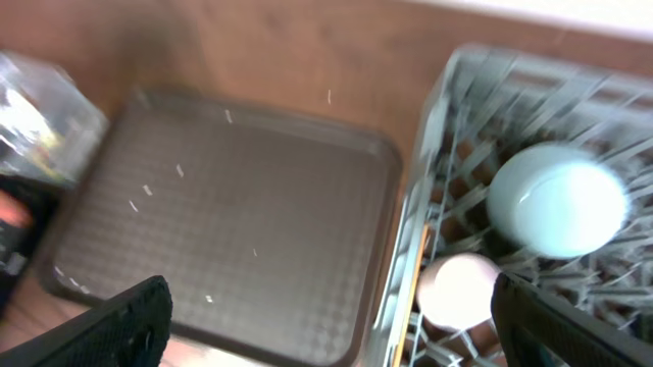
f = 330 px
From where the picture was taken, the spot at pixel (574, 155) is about 31cm away.
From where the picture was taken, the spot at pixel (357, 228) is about 41cm away.
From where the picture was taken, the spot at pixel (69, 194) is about 43cm away.
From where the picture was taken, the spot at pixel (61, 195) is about 43cm away.
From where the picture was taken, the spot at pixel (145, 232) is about 42cm away.
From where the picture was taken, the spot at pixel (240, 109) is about 47cm away.
